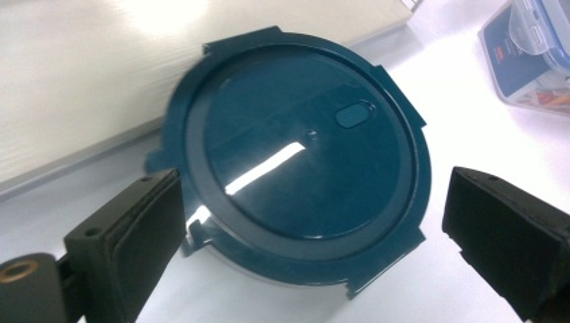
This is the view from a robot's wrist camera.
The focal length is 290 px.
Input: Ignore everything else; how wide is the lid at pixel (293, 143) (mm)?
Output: Maybe 143 millimetres.
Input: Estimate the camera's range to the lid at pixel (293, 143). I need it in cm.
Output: I'd estimate 15.2 centimetres.
